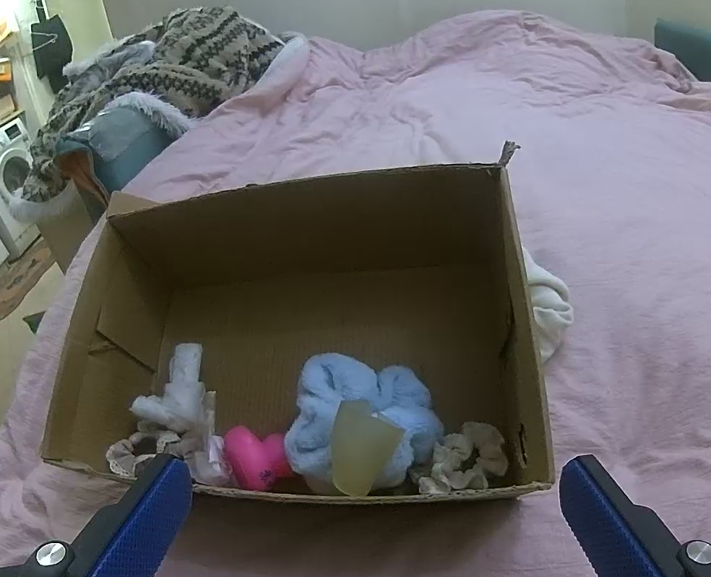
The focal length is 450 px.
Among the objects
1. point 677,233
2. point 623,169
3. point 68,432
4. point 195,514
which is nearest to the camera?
point 68,432

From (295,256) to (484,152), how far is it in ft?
1.457

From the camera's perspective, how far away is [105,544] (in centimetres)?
6.5

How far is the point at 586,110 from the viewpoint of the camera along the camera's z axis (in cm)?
82.5

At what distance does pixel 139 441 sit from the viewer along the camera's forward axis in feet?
0.940

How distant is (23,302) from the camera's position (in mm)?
1736

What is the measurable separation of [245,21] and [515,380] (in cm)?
113.8

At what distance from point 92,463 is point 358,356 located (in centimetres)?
20.5

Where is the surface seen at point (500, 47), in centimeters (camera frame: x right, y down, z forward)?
(44.9, -79.0, 123.0)

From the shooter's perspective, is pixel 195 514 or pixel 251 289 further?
pixel 251 289

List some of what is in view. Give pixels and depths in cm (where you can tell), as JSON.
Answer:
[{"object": "open cardboard box", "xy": [311, 223], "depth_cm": 30.2}, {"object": "pink heart toy", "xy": [256, 458], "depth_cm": 25.1}, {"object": "white sock", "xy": [177, 393], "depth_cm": 29.3}, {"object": "white cloth", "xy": [549, 302], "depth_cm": 31.4}, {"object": "light blue fluffy cloth", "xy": [376, 393]}, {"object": "pink bedspread", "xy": [708, 266], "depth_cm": 34.5}]

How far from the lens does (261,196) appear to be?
0.281 m

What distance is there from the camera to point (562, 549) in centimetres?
18.6

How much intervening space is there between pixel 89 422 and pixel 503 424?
277 mm

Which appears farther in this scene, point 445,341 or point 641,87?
point 641,87

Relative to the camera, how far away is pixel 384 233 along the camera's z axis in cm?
30.8

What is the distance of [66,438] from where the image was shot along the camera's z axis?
0.229 metres

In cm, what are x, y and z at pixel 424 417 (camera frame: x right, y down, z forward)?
(3.9, 7.3, 24.3)
